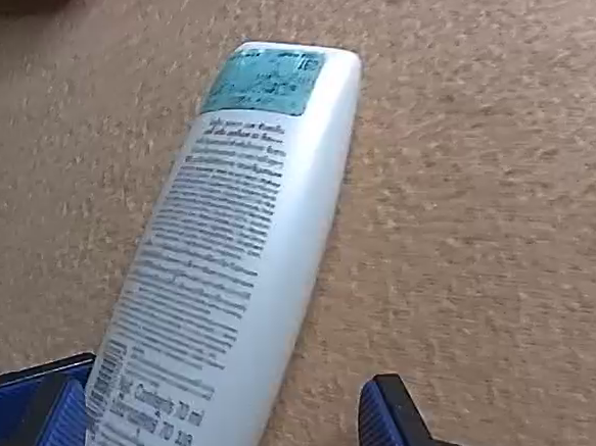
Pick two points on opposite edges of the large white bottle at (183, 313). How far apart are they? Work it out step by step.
Actual size ≈ 4.1 cm
Edge pixels: (122, 291), (290, 354)
Size in pixels = √((290 - 122)² + (354 - 291)²) = 179 px
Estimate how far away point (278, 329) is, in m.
0.132
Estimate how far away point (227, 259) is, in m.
0.133
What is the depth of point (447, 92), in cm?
14.4
